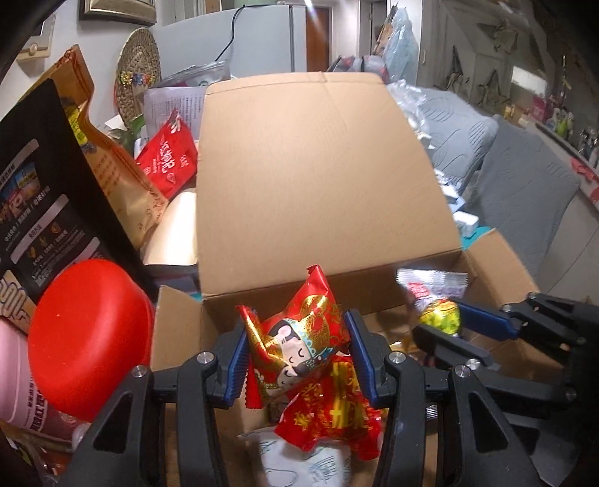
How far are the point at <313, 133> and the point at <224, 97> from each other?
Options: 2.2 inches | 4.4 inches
4.4 inches
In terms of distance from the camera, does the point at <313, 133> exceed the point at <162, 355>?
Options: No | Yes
Yes
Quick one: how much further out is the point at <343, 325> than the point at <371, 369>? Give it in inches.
1.2 inches.
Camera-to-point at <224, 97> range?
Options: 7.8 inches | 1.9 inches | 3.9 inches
7.8 inches
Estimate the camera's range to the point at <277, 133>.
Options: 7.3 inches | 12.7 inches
7.3 inches
